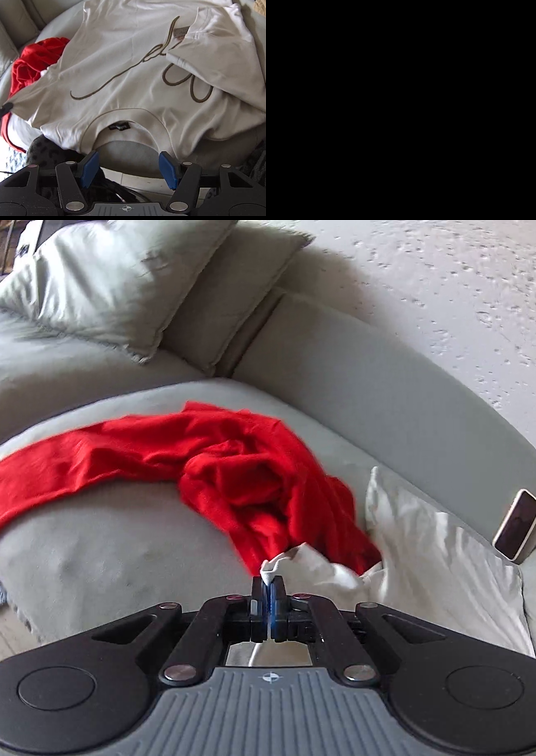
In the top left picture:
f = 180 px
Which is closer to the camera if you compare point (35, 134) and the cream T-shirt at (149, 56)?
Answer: the cream T-shirt at (149, 56)
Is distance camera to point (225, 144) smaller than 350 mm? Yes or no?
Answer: yes
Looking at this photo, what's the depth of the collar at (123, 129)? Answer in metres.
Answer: roughly 0.235 m
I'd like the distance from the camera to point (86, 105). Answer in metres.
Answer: roughly 0.284 m
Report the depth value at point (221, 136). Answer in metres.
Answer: roughly 0.173 m
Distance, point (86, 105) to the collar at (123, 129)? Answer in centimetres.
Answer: roughly 8.6 cm
